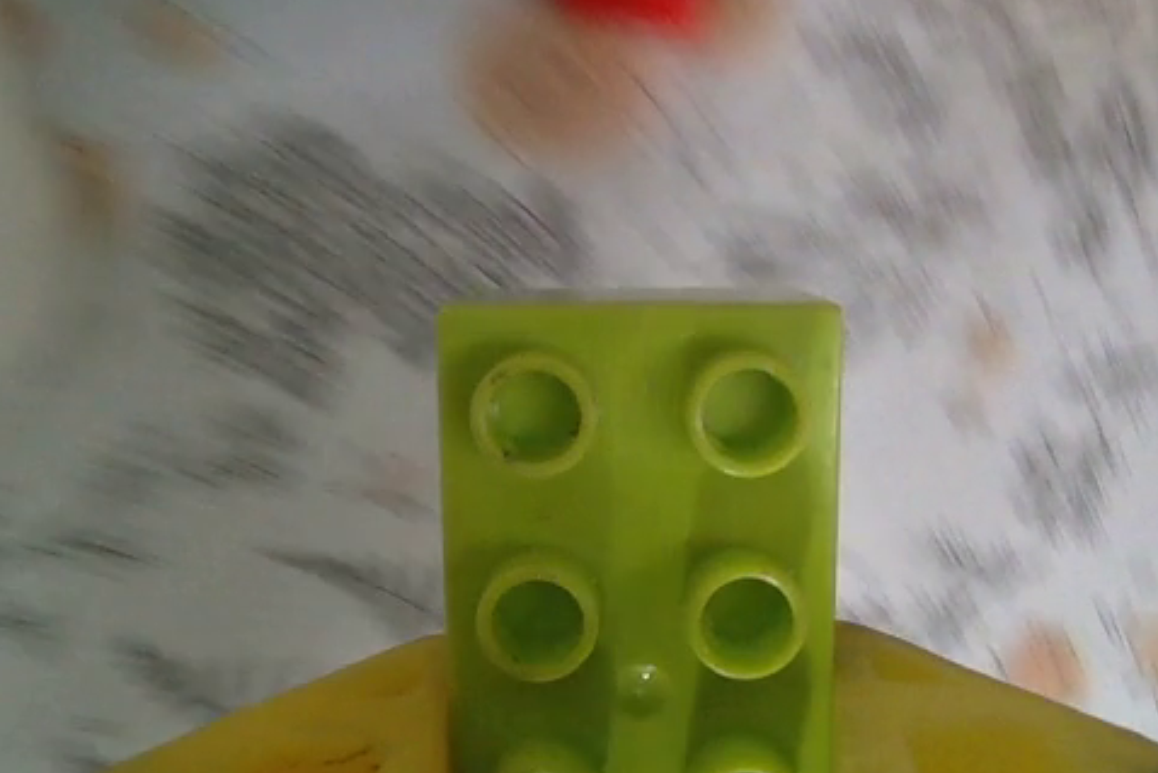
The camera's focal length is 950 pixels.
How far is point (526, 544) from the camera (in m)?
0.07
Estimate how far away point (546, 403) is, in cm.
7.4
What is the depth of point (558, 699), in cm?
7.5
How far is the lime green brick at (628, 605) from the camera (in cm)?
7.7
